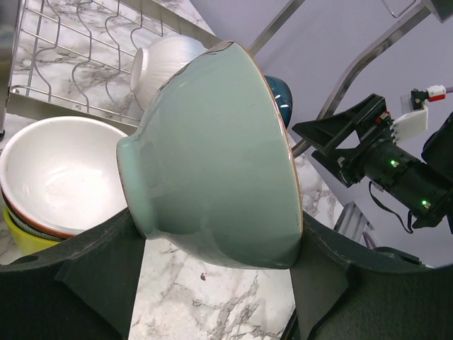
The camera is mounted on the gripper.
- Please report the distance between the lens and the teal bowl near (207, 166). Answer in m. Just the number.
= 0.098
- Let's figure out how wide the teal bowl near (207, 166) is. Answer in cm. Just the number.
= 6.7
